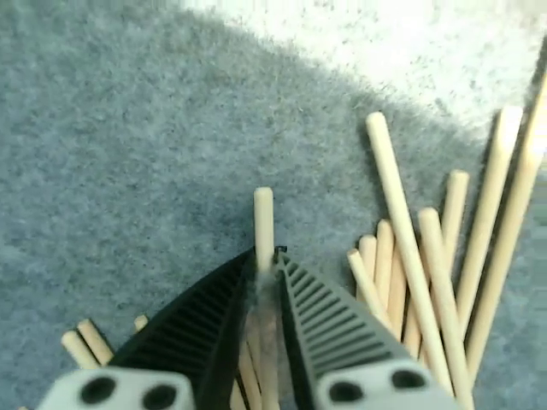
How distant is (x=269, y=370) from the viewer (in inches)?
5.82

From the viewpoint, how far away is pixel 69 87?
4.68 inches

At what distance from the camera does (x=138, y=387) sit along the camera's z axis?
0.242 feet

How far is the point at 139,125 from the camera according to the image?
4.81 inches

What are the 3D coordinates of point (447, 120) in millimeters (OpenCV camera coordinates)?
(55, -27, 123)

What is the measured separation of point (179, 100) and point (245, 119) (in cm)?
2.1

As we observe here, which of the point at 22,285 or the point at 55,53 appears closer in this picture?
the point at 55,53

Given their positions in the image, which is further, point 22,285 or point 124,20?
point 22,285

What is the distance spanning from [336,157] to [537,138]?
6.5cm

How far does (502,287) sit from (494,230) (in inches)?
0.89

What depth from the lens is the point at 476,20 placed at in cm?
11.4

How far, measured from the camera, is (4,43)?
0.115 meters

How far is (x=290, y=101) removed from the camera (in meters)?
0.120

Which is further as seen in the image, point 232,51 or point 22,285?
point 22,285

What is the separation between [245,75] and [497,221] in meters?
0.099

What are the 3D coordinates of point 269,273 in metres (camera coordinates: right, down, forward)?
(-0.001, 0.023, 0.131)

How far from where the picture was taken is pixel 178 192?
0.129 meters

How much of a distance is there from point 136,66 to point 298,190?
0.063m

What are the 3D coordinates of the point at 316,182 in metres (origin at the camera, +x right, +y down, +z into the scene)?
(0.014, -0.008, 0.128)

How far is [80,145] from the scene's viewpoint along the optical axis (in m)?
0.124

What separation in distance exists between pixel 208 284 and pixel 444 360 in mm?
94
